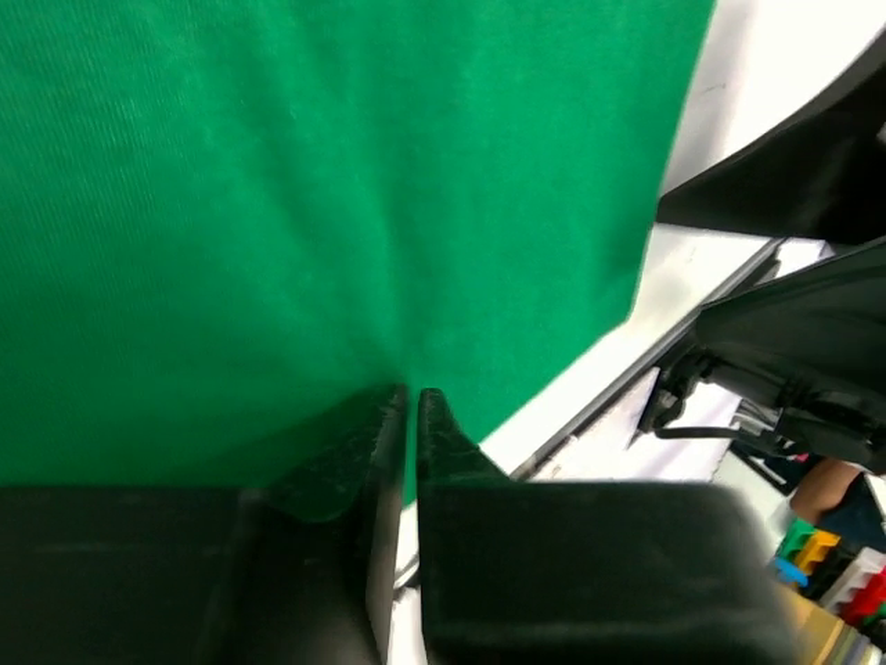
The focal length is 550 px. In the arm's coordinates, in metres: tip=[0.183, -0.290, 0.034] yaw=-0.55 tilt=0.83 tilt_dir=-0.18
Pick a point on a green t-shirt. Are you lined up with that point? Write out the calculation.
Green t-shirt: at (348, 182)
Spot straight below the gripper: (393, 385)
Error right in the image ≈ -0.009 m
Error up in the image ≈ 0.061 m
Image right, in the arm's axes = (cos(yaw), sin(yaw)) = (cos(-0.55), sin(-0.55)) = (0.853, -0.523)
Image up, in the arm's axes = (-sin(yaw), cos(yaw)) = (0.523, 0.853)
Move = error right × image right + error up × image up = -0.009 × (0.853, -0.523) + 0.061 × (0.523, 0.853) = (0.024, 0.057) m
Goal = tip + move = (0.183, -0.290) + (0.024, 0.057) = (0.207, -0.233) m
Distance to move = √(0.024² + 0.057²) = 0.062 m
Lined up (within 0.02 m)? 0.062 ≥ 0.02, so no
